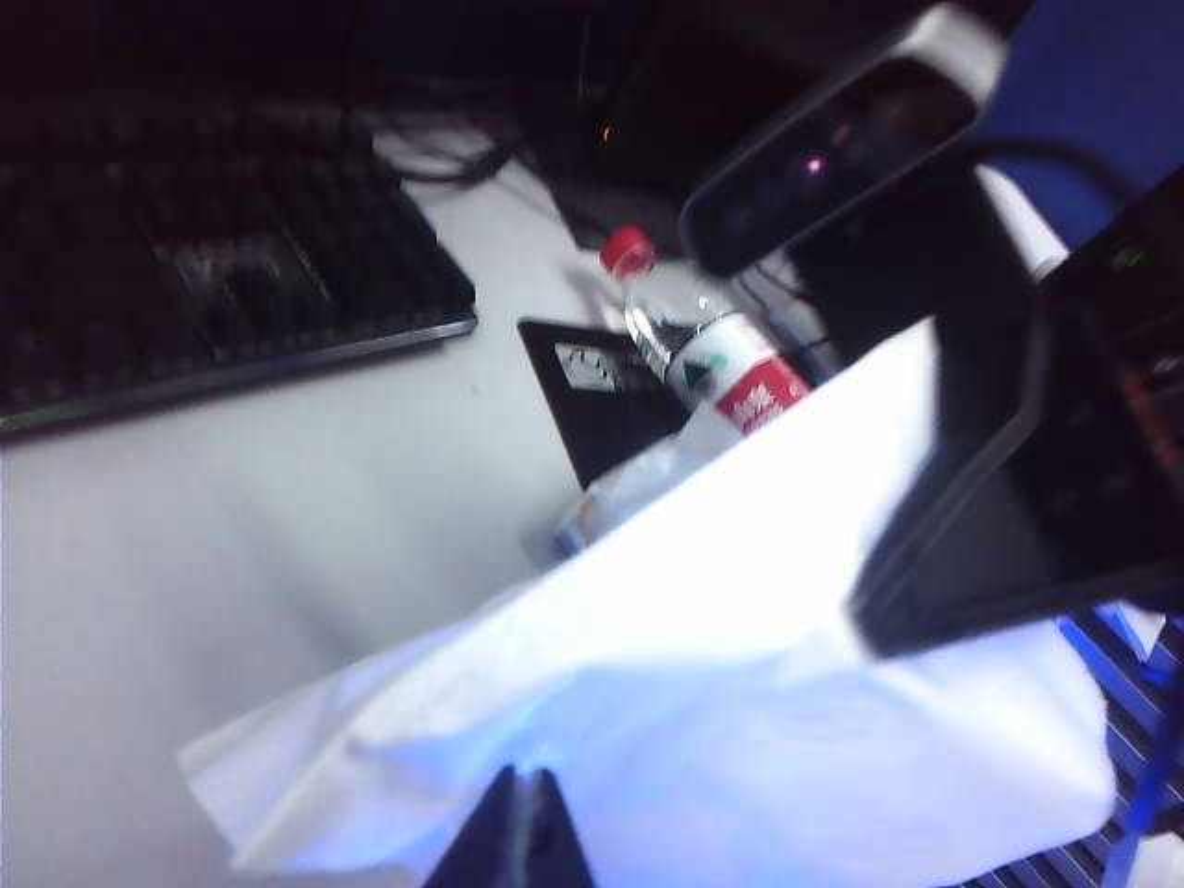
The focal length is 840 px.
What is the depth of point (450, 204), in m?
0.55
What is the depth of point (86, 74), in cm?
38.2
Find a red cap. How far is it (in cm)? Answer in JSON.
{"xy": [626, 250], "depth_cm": 52.3}
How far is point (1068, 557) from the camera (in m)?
0.16
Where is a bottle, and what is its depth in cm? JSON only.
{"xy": [696, 341], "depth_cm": 49.0}
